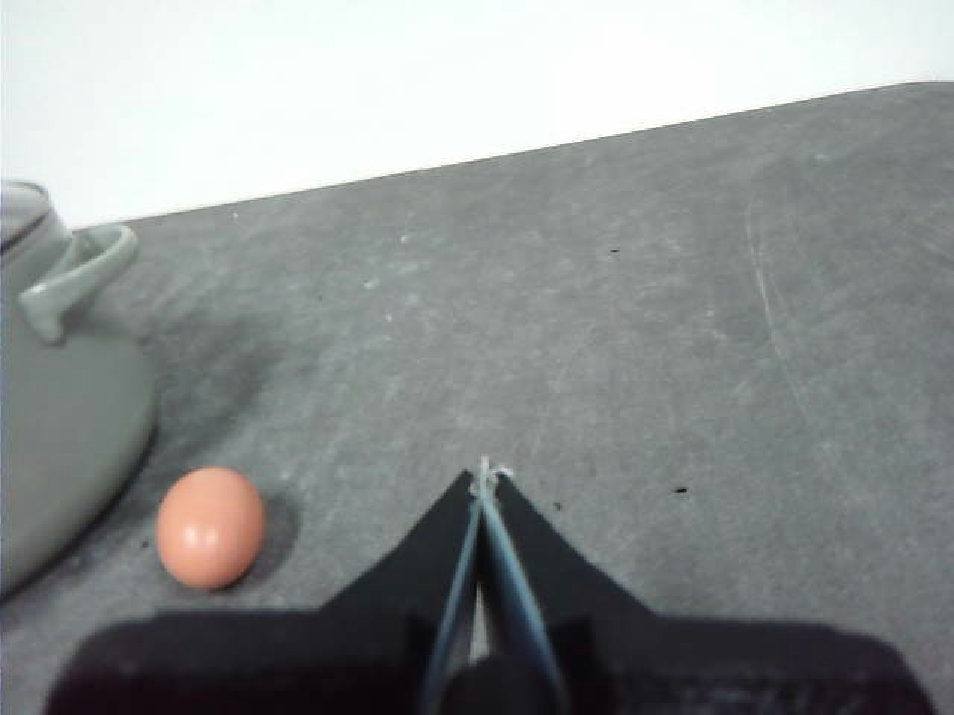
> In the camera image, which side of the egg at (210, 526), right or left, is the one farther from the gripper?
left
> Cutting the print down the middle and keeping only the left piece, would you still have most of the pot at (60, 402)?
yes
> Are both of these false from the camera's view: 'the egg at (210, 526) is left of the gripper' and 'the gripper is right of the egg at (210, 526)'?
no
